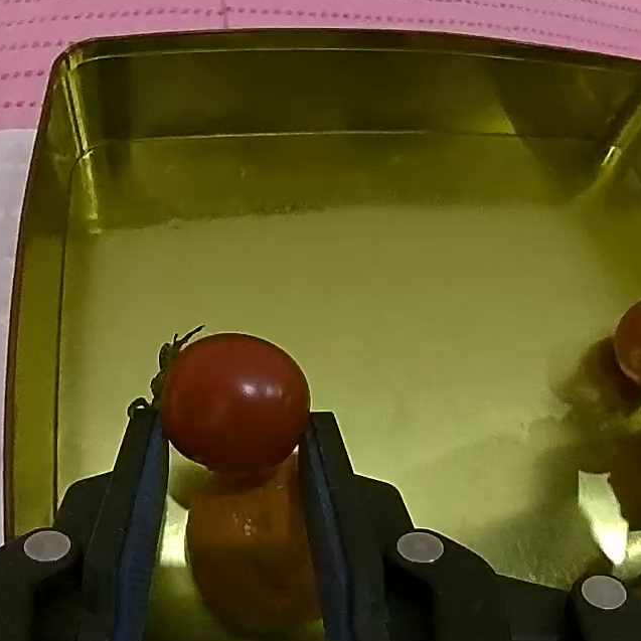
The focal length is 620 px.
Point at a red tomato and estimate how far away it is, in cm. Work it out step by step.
Location: (234, 401)
Opposite edges: (159, 402), (309, 402)
Size in pixels = 309 - 159 = 150 px
True size ≈ 2.8 cm
Distance = focal length × true size / size in pixels = 620 × 2.8 / 150 = 11.6 cm
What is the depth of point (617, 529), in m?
0.15
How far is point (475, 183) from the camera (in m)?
0.22
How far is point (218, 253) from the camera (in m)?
0.20
